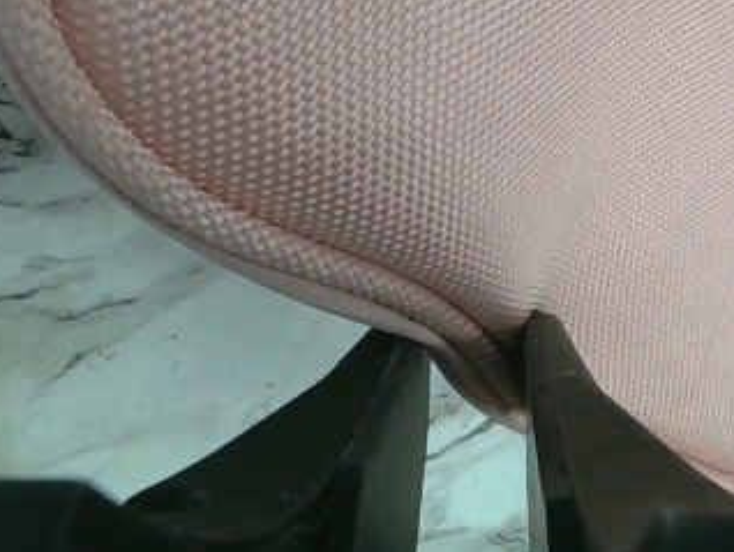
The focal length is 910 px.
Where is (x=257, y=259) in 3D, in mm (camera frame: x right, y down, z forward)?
(-13, -2, 118)

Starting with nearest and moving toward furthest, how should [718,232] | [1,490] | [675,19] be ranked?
[1,490], [675,19], [718,232]

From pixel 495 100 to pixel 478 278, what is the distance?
2.7 cm

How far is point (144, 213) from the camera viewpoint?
11.3 cm

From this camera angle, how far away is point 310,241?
0.123 m

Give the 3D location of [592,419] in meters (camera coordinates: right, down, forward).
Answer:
(0.024, 0.015, 0.094)

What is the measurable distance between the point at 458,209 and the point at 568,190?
0.071 ft

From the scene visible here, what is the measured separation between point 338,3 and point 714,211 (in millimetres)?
85

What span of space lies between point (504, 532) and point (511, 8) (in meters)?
0.232

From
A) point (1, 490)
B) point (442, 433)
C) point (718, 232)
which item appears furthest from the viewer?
point (442, 433)

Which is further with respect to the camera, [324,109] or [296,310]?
[296,310]

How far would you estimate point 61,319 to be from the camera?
20.8 centimetres

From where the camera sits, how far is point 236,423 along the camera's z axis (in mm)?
241

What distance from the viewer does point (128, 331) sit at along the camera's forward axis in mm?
216

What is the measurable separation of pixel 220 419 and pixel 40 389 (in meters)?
0.045

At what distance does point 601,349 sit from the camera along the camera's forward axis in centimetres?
15.8

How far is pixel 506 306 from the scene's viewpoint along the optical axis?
5.56 inches

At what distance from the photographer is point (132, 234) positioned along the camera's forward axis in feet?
0.682

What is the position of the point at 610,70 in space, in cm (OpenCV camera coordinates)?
(3.7, -3.2, 13.5)

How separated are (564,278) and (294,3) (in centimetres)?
6.5

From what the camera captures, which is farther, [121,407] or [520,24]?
[121,407]

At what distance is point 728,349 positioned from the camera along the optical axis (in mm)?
177
